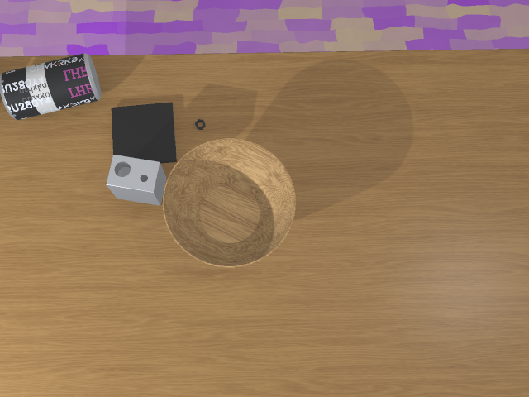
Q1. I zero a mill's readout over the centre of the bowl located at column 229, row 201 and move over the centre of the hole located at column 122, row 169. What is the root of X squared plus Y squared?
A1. 141 mm

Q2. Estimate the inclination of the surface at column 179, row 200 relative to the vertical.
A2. 31°

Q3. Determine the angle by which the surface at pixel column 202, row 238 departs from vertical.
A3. 34°

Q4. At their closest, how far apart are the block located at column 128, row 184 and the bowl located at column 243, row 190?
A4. 14 mm

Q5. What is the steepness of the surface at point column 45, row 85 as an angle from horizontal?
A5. 23°

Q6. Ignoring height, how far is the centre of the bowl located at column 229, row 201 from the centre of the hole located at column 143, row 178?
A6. 111 mm

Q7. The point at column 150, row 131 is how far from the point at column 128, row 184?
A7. 113 mm

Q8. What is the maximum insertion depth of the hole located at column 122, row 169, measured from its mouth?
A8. 22 mm

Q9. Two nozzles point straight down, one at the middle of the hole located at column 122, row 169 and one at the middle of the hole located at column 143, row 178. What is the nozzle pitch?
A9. 30 mm

